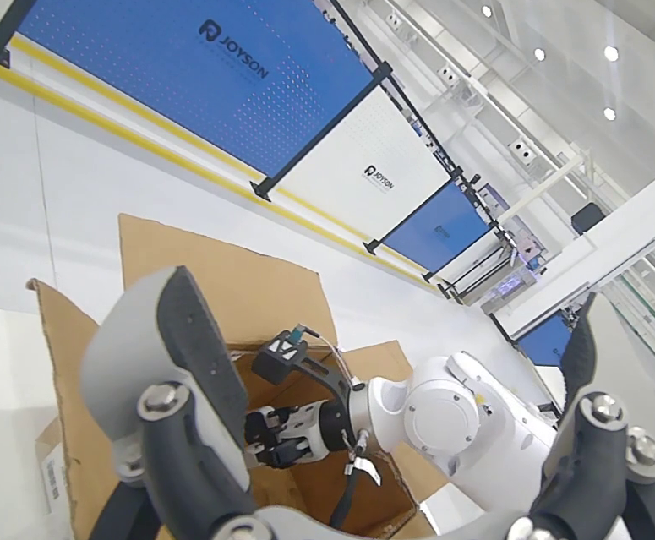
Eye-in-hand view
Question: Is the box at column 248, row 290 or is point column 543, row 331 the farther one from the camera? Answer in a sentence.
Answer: Depth comparison of the box at column 248, row 290 and point column 543, row 331: the farther is point column 543, row 331.

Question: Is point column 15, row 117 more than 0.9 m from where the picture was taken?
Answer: yes

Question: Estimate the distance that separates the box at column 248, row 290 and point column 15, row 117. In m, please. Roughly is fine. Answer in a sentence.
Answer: The 3D distance between the box at column 248, row 290 and point column 15, row 117 comes to 1.6 m.

